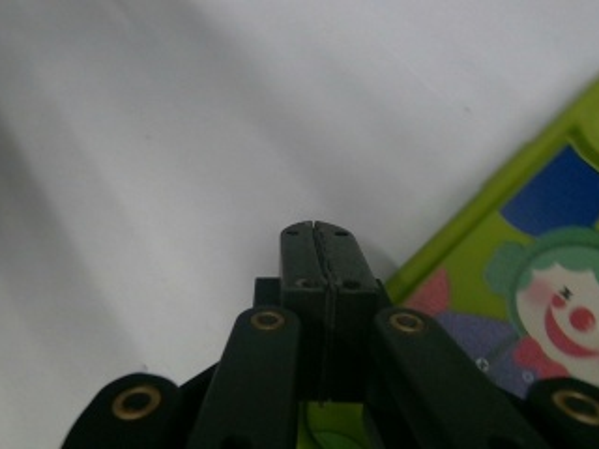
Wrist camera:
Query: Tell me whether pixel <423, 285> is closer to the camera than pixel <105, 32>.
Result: Yes.
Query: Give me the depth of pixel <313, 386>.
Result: 7.6 centimeters.
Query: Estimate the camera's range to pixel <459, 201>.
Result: 12.0 centimeters.
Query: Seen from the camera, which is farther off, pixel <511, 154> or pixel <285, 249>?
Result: Pixel <511, 154>.
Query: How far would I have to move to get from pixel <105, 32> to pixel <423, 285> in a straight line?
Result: 14.0 centimeters.
